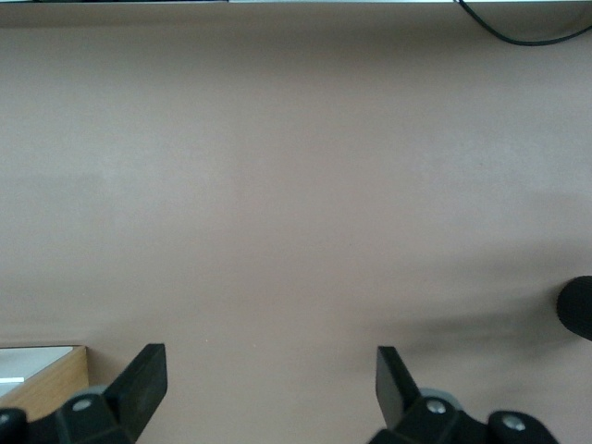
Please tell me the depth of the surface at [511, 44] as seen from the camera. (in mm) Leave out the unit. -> 546
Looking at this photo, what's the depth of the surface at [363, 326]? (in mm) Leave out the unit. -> 566
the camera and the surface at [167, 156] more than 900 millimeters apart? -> no
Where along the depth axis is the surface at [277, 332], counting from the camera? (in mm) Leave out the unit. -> 566
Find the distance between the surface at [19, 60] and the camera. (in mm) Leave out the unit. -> 543
